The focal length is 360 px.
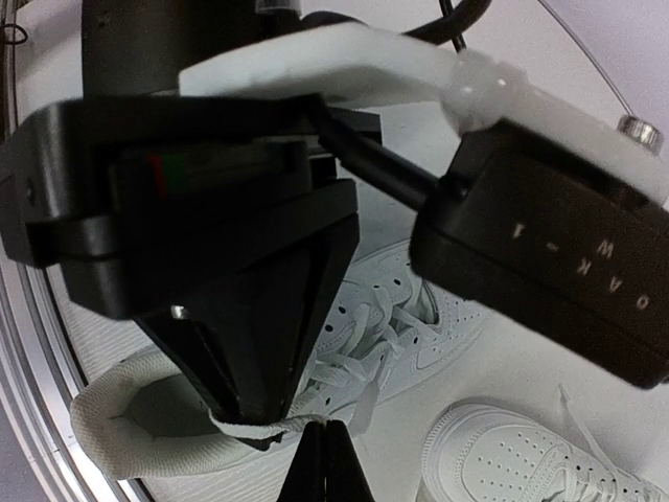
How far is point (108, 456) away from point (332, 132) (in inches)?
6.35

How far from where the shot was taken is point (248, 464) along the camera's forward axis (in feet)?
0.76

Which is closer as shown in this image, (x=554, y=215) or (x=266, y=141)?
(x=554, y=215)

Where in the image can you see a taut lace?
(249, 430)

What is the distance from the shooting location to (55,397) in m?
0.21

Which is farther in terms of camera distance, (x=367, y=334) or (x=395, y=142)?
(x=395, y=142)

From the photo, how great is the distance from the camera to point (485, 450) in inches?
7.92

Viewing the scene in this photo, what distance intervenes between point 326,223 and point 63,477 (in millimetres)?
306

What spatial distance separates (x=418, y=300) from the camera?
0.20 metres

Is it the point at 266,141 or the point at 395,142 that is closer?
the point at 266,141

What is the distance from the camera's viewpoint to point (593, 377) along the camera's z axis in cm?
27.4

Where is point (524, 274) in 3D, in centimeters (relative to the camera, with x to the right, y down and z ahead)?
(2.5, 0.3, 4.1)

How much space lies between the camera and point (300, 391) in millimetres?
145

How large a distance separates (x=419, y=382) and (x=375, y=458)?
0.224ft

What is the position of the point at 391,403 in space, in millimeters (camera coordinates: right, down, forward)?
(49, 114, 252)

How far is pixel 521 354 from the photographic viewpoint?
0.890 ft

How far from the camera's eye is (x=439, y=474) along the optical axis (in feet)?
0.70

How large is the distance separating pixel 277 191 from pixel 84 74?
0.180ft
